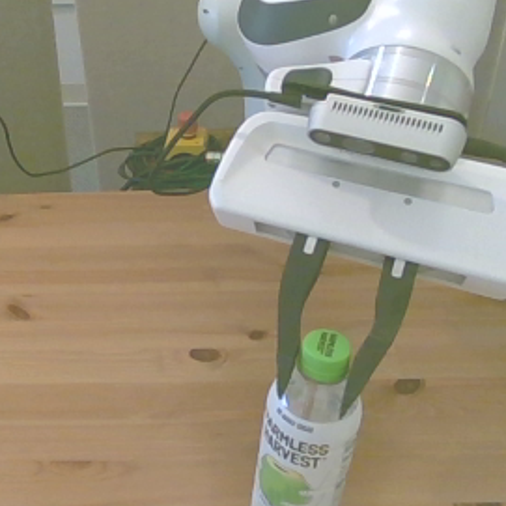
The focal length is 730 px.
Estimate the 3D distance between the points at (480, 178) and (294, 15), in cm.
16.5
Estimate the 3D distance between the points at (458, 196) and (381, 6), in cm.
13.7
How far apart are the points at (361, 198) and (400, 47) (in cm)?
9.8
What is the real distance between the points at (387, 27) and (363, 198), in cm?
11.5
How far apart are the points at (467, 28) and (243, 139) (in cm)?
15.7
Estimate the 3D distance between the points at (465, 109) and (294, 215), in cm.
12.8
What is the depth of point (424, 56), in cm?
45.1
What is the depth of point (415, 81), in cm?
44.7
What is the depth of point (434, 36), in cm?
45.9
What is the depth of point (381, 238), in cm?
44.2
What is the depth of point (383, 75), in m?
0.453
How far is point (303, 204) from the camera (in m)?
0.460
